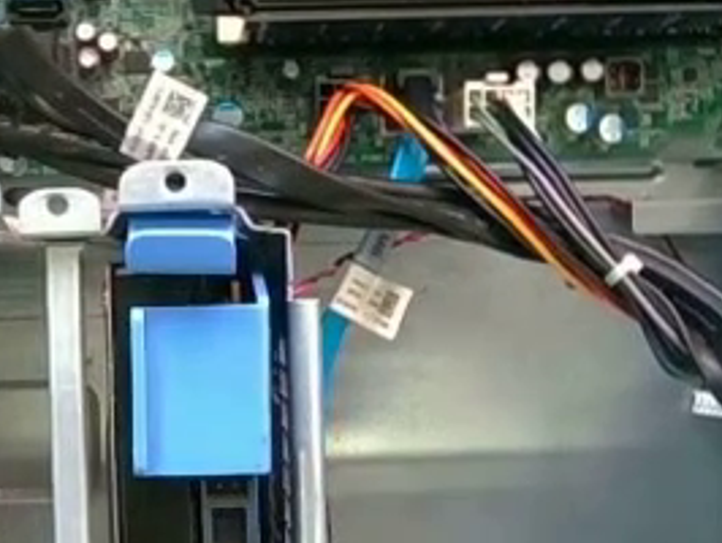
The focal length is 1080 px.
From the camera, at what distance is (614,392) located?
33.6cm

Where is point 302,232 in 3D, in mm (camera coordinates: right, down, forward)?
(-15, -9, 264)

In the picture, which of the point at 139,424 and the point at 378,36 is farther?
the point at 378,36

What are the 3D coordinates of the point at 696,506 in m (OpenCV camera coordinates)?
(0.101, 0.072, 0.340)

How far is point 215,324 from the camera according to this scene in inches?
6.37

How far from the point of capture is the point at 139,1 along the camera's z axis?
29.6 cm

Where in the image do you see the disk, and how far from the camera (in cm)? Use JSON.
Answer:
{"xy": [215, 525], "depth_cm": 16.7}

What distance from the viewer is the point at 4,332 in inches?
11.96

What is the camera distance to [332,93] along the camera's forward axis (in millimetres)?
275

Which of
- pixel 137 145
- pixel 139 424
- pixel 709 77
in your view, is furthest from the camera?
pixel 709 77

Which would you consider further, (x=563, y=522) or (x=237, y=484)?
(x=563, y=522)

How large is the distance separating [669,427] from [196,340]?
21.6cm

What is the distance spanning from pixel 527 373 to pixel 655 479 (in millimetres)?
51

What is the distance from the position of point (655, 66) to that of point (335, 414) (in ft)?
0.44

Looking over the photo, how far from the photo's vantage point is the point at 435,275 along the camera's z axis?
32.7 centimetres

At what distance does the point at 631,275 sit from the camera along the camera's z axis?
0.26 metres

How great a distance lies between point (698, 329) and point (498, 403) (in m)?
0.08

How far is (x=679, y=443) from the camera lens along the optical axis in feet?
1.11
